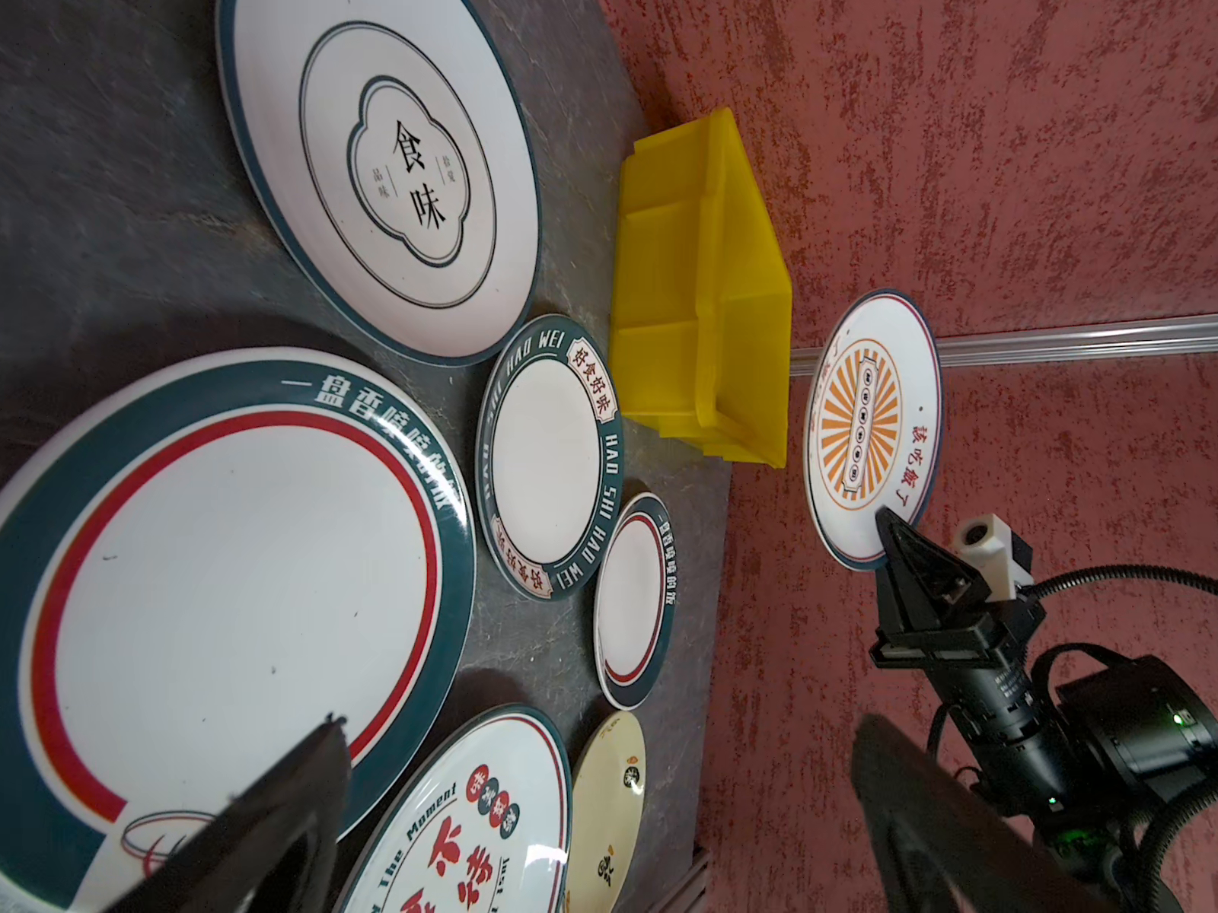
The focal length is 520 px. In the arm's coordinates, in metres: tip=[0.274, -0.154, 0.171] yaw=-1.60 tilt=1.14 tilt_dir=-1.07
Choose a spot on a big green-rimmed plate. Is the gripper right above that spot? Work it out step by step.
Big green-rimmed plate: pixel (192, 617)
Going straight down, the gripper lands at: (164, 626)
Offset right in the picture ≈ 0.008 m
Offset up in the picture ≈ 0.000 m
Picture right, in the arm's axes = (cos(yaw), sin(yaw)) = (cos(-1.60), sin(-1.60)) = (-0.029, -1.000)
Picture up, in the arm's axes = (-sin(yaw), cos(yaw)) = (1.000, -0.029)
Move = offset right × picture right + offset up × picture up = 0.008 × (-0.029, -1.000) + 0.000 × (1.000, -0.029) = (0.000, -0.008) m
New position = tip + move = (0.274, -0.154) + (0.000, -0.008) = (0.274, -0.162) m
Distance to move = √(0.000² + (-0.008)²) = 0.008 m
Lined up (within 0.02 m)? 0.008 < 0.02, so yes
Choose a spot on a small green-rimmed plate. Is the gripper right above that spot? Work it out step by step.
Small green-rimmed plate: pixel (546, 455)
Going straight down, the gripper lands at: (164, 626)
Offset right in the picture ≈ 0.219 m
Offset up in the picture ≈ 0.053 m
Picture right, in the arm's axes = (cos(yaw), sin(yaw)) = (cos(-1.60), sin(-1.60)) = (-0.029, -1.000)
Picture up, in the arm's axes = (-sin(yaw), cos(yaw)) = (1.000, -0.029)
Move = offset right × picture right + offset up × picture up = 0.219 × (-0.029, -1.000) + 0.053 × (1.000, -0.029) = (0.047, -0.221) m
New position = tip + move = (0.274, -0.154) + (0.047, -0.221) = (0.321, -0.375) m
Distance to move = √(0.047² + (-0.221)²) = 0.226 m
Lined up (within 0.02 m)? 0.226 ≥ 0.02, so no
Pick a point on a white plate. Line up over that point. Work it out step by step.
White plate: pixel (383, 170)
Going straight down, the gripper lands at: (164, 626)
Offset right in the picture ≈ 0.079 m
Offset up in the picture ≈ 0.174 m
Picture right, in the arm's axes = (cos(yaw), sin(yaw)) = (cos(-1.60), sin(-1.60)) = (-0.029, -1.000)
Picture up, in the arm's axes = (-sin(yaw), cos(yaw)) = (1.000, -0.029)
Move = offset right × picture right + offset up × picture up = 0.079 × (-0.029, -1.000) + 0.174 × (1.000, -0.029) = (0.172, -0.084) m
New position = tip + move = (0.274, -0.154) + (0.172, -0.084) = (0.446, -0.238) m
Distance to move = √(0.172² + (-0.084)²) = 0.191 m
Already lined up (within 0.02 m)? 0.191 ≥ 0.02, so no
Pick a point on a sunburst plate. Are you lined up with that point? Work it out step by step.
Sunburst plate: pixel (868, 427)
Going straight down, the gripper lands at: (164, 626)
Offset right in the picture ≈ 0.333 m
Offset up in the picture ≈ 0.072 m
Picture right, in the arm's axes = (cos(yaw), sin(yaw)) = (cos(-1.60), sin(-1.60)) = (-0.029, -1.000)
Picture up, in the arm's axes = (-sin(yaw), cos(yaw)) = (1.000, -0.029)
Move = offset right × picture right + offset up × picture up = 0.333 × (-0.029, -1.000) + 0.072 × (1.000, -0.029) = (0.062, -0.335) m
New position = tip + move = (0.274, -0.154) + (0.062, -0.335) = (0.336, -0.489) m
Distance to move = √(0.062² + (-0.335)²) = 0.341 m
Lined up (within 0.02 m)? 0.341 ≥ 0.02, so no
